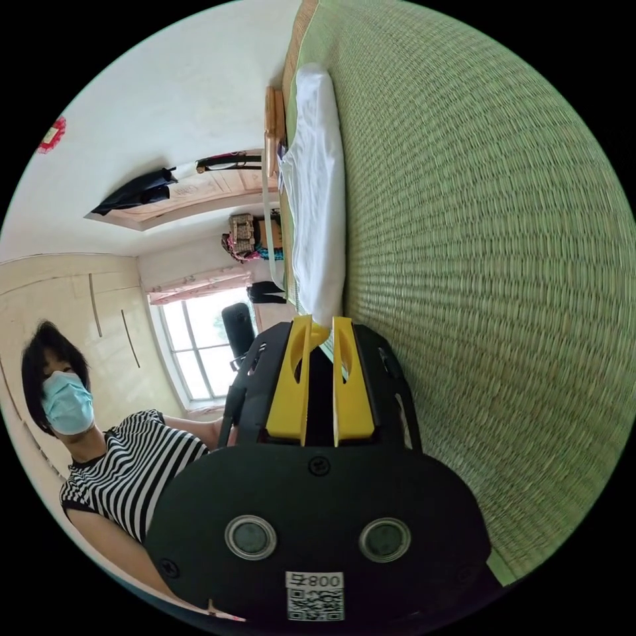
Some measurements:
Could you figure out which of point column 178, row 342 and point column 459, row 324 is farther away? Point column 178, row 342.
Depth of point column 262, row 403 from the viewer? 2.6 inches.
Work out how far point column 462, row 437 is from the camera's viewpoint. 2.7 inches.
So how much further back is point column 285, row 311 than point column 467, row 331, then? 123.4 inches.
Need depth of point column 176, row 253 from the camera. 98.3 inches.
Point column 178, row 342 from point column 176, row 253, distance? 69.5 inches.
